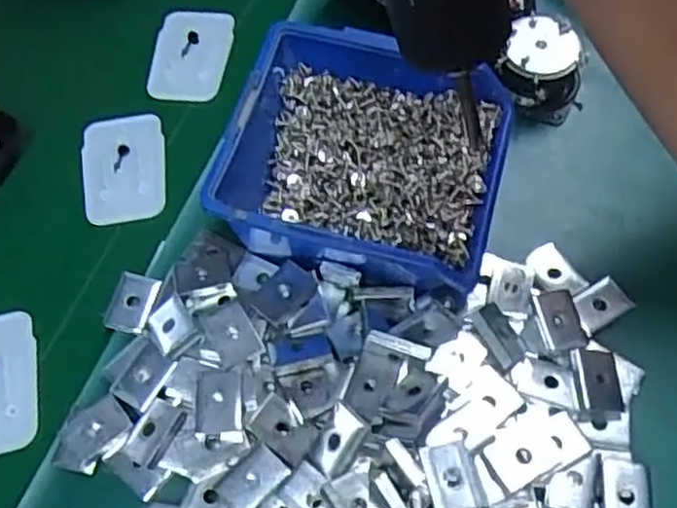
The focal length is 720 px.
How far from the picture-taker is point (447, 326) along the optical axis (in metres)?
0.323

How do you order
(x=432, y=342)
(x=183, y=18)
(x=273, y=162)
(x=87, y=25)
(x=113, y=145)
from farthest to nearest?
(x=87, y=25) → (x=183, y=18) → (x=113, y=145) → (x=273, y=162) → (x=432, y=342)

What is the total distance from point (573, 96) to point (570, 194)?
0.061m

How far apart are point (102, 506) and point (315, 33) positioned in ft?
0.764

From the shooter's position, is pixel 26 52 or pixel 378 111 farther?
pixel 26 52

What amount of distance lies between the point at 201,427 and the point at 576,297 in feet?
0.604

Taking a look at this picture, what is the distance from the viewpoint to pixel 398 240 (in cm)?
32.0

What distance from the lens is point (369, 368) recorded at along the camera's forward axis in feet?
1.042

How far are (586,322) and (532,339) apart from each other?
33 mm

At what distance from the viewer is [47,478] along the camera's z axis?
307mm

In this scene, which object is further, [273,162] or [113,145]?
[113,145]

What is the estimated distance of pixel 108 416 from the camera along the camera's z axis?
0.312 metres

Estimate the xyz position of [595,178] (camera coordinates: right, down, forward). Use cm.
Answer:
(13.6, -4.0, 38.4)

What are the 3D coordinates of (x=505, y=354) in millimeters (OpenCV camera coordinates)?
(74, 44, 320)

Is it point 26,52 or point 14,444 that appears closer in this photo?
point 14,444

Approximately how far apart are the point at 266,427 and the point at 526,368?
11.9 centimetres

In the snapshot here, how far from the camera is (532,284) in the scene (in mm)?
345

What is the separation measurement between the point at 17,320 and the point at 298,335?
0.470 ft

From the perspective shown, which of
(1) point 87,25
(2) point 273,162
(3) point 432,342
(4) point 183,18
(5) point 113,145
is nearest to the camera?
(3) point 432,342

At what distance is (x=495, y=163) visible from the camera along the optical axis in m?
0.335

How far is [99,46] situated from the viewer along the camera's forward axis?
516 millimetres

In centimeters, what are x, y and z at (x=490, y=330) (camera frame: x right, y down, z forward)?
(6.8, 3.4, 32.2)

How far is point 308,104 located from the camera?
1.178 ft
